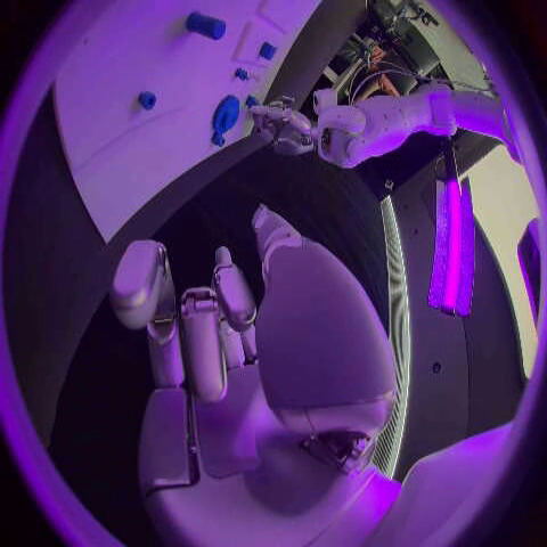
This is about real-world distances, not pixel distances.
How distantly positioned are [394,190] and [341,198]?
170.5 cm

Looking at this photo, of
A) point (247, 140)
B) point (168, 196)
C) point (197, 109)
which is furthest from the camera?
point (247, 140)

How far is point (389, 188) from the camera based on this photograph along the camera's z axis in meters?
2.075

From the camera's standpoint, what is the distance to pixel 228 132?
0.903 feet

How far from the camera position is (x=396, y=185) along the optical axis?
1.978m

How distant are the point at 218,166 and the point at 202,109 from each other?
0.195 metres

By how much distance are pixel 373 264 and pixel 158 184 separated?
5.657ft

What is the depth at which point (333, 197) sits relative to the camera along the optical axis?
4.256ft

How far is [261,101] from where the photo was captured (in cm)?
28.3

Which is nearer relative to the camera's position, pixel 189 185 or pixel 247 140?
pixel 189 185

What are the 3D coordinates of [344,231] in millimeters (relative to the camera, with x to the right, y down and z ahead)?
(658, -287, 1235)

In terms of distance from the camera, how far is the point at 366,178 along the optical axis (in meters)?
2.152

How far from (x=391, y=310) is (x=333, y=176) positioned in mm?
1310

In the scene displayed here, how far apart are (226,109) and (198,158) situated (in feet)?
0.307

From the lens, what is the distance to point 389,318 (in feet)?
4.245

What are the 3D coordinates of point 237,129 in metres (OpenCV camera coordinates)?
(-0.074, -0.270, 0.297)

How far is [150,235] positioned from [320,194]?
1250 millimetres

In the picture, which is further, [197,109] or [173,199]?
[173,199]

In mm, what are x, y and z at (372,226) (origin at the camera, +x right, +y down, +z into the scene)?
(1286, -469, 1646)

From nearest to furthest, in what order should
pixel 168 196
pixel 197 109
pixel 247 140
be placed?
1. pixel 197 109
2. pixel 168 196
3. pixel 247 140

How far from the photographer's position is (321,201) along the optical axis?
1174 millimetres

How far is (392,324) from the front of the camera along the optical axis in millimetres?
1233
